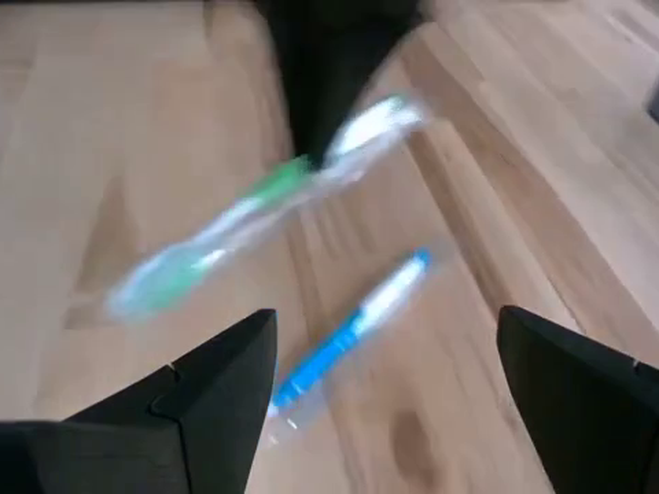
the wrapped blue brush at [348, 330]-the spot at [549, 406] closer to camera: the spot at [549, 406]
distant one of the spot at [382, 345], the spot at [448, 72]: the spot at [448, 72]
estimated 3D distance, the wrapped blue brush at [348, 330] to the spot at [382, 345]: 0.019 m
